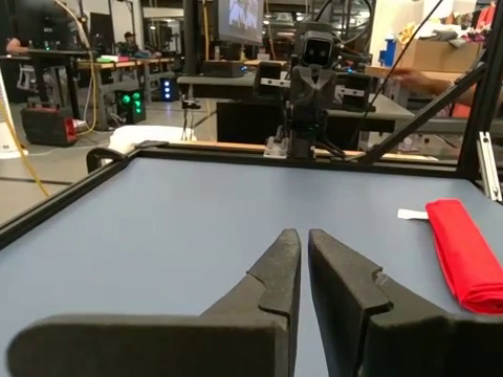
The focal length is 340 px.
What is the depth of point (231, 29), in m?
1.193
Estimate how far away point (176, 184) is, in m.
0.653
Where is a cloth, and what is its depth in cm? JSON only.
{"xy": [483, 289], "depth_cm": 33.0}
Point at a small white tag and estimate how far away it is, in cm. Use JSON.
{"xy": [407, 214], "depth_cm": 55.0}
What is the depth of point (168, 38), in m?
4.716
